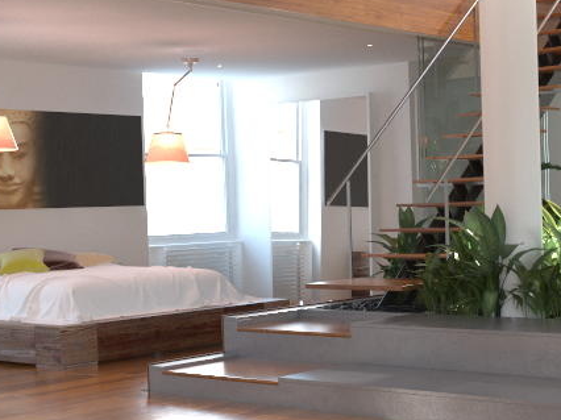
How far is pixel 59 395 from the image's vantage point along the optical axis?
264 inches

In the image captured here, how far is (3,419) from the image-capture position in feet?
19.7

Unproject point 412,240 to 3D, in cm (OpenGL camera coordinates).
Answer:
(93, -21, -817)

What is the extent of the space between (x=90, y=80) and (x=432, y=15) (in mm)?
3621

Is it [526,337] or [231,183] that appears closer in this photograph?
[526,337]

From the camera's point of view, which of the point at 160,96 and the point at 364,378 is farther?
the point at 160,96

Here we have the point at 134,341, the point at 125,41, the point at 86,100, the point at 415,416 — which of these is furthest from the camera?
the point at 86,100

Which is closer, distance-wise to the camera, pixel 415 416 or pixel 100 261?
pixel 415 416

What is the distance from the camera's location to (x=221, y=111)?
12434 mm

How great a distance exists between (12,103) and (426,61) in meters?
3.70

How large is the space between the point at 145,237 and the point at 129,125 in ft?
3.52

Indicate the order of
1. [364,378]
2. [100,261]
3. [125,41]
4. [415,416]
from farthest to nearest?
[100,261], [125,41], [364,378], [415,416]

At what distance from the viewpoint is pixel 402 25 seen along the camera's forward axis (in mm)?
8373

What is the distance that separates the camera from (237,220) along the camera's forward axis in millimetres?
12461

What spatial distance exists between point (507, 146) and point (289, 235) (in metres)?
5.48

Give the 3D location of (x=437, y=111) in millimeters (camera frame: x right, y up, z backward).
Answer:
(1206, 756, -8887)

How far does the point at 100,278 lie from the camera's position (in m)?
8.52

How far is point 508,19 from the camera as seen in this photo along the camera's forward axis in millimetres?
6461

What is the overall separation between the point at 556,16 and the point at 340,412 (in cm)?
475

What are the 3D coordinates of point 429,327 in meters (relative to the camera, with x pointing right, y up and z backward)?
(0.78, -0.62, -6.08)

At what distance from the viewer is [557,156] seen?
33.6 feet

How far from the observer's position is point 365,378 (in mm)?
5837

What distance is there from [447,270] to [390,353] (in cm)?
67
